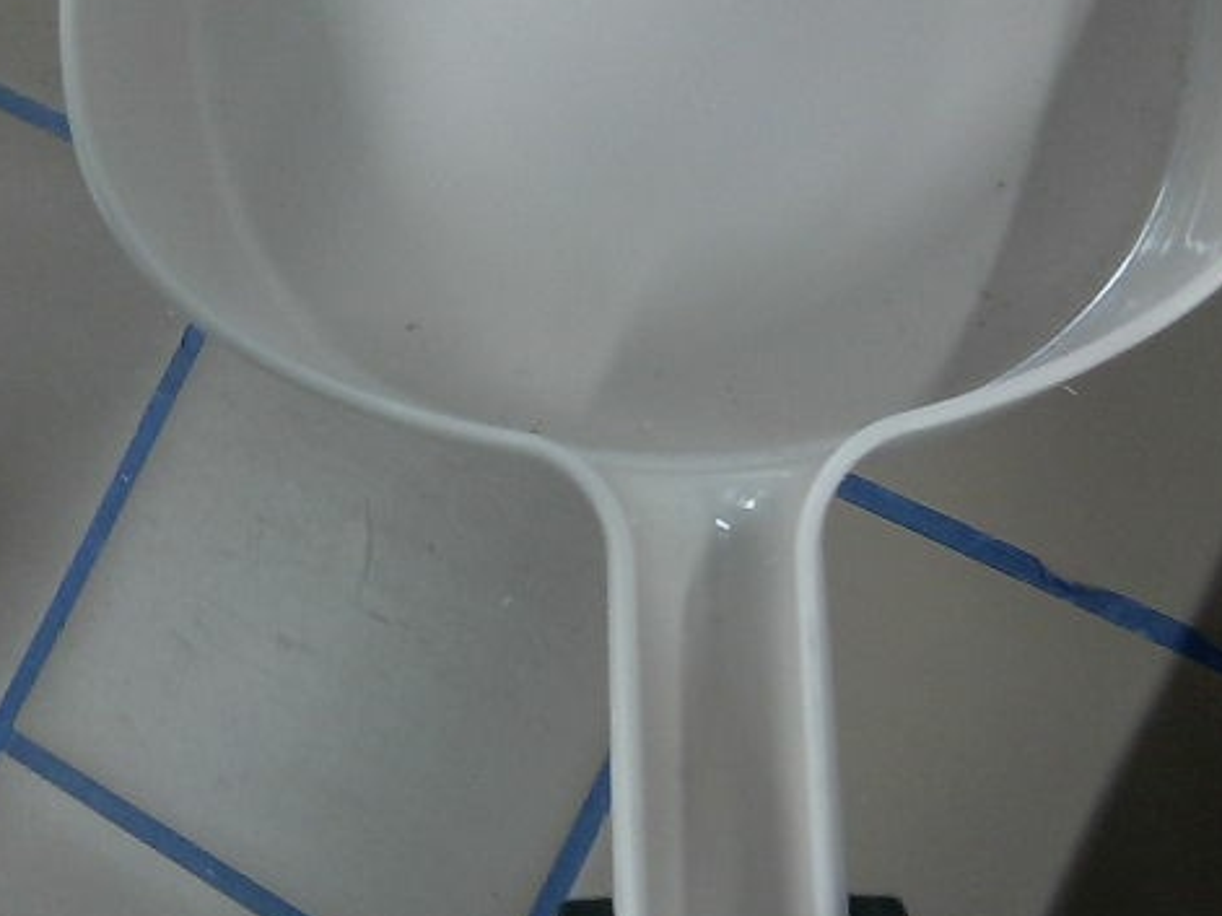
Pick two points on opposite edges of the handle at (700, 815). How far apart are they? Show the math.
Actual span ~ 2.7 cm
Endpoints: (616, 820), (834, 809)
Span in pixels = sqrt((834 - 616)**2 + (820 - 809)**2) = 218 px
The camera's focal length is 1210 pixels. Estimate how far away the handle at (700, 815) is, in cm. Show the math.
Depth = focal length * actual span / span in pixels = 1210 * 2.7 / 218 = 15.0 cm
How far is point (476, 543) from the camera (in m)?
0.46
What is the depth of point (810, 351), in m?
0.24
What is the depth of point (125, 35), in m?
0.22
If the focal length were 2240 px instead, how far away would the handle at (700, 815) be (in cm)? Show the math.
Depth = focal length * actual span / span in pixels = 2240 * 2.7 / 218 = 27.7 cm
